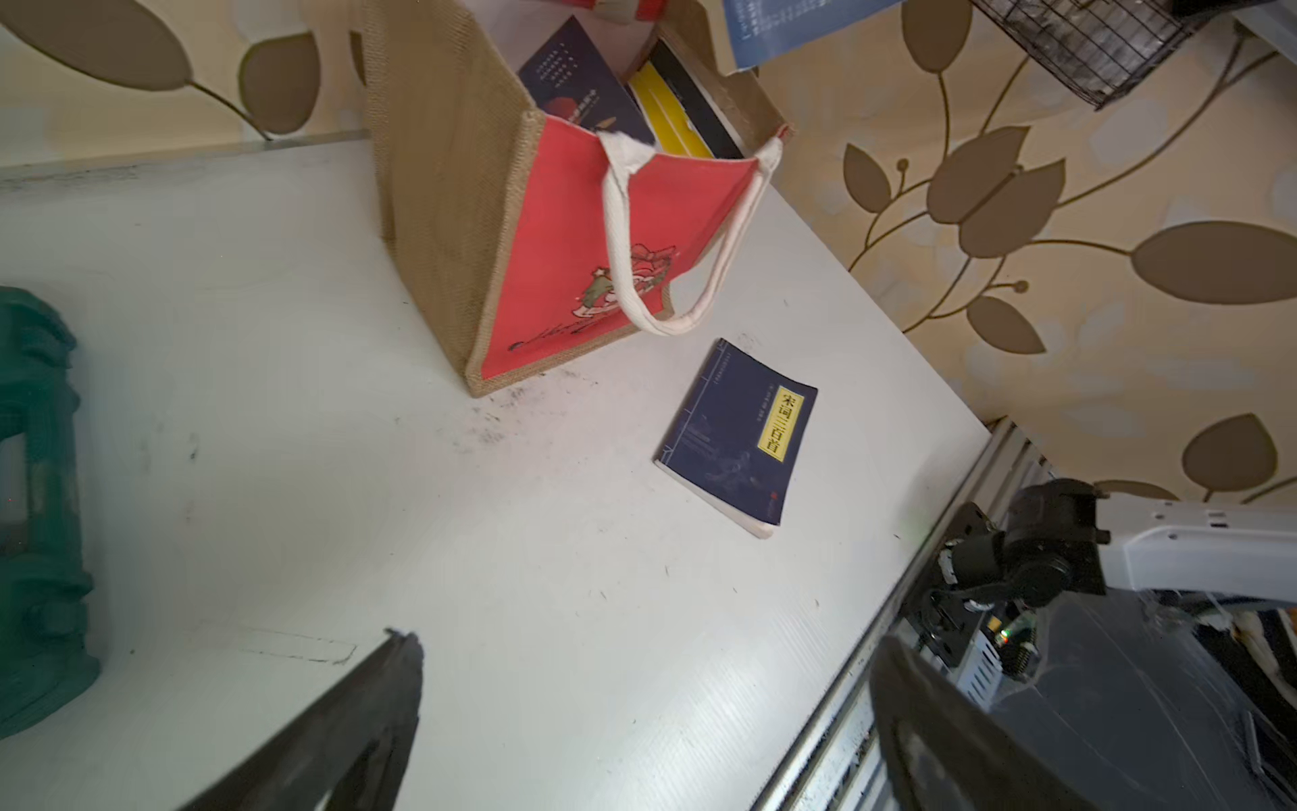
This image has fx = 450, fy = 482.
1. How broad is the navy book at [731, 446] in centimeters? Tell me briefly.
I'd say 12.9cm.
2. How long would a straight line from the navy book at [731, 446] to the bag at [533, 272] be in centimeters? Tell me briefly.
My estimate is 25.6cm.
